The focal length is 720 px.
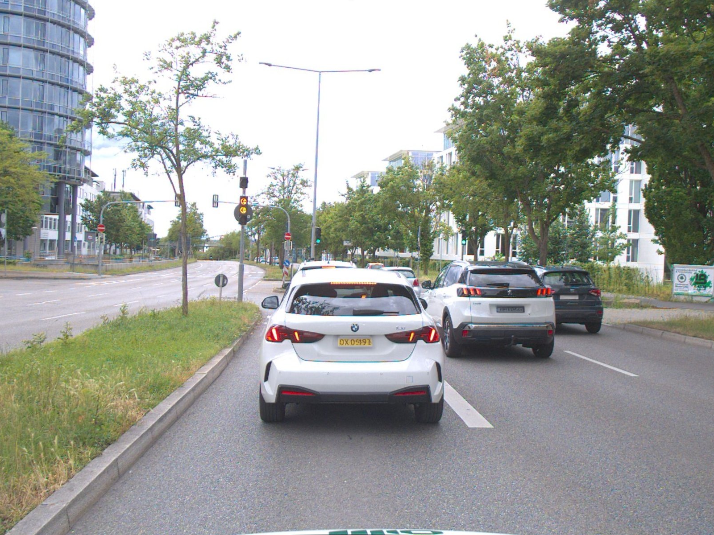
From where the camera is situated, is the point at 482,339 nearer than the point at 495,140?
Yes

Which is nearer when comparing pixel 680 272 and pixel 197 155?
pixel 197 155

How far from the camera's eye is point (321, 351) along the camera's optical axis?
6.49 meters

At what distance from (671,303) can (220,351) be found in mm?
22419

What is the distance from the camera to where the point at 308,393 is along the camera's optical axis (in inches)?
253

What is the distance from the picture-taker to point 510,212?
39.9 meters

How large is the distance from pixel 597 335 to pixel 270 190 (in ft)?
209

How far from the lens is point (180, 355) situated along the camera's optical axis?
33.2 ft

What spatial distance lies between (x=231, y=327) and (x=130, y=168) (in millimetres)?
5061

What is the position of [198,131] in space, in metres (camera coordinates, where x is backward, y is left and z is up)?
(-14.97, 3.30, 2.71)

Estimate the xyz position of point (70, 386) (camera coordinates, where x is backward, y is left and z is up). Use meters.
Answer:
(-6.44, 2.57, -1.02)

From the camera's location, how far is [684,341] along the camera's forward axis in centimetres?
1517

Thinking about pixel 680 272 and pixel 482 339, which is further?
pixel 680 272

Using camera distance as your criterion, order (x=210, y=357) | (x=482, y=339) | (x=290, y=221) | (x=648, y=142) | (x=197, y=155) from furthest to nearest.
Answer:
(x=290, y=221) → (x=648, y=142) → (x=197, y=155) → (x=482, y=339) → (x=210, y=357)

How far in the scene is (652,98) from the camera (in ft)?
63.4

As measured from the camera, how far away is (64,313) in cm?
2150

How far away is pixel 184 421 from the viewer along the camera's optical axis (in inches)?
276

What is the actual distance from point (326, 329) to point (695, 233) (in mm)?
29338

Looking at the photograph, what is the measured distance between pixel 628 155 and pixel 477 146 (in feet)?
35.5

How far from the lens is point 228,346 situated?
39.4ft

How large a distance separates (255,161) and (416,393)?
10506mm

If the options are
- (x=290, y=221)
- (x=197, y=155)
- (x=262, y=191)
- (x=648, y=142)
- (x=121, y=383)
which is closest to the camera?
(x=121, y=383)

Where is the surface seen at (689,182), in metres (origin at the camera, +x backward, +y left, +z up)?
(-33.33, -15.30, 3.73)
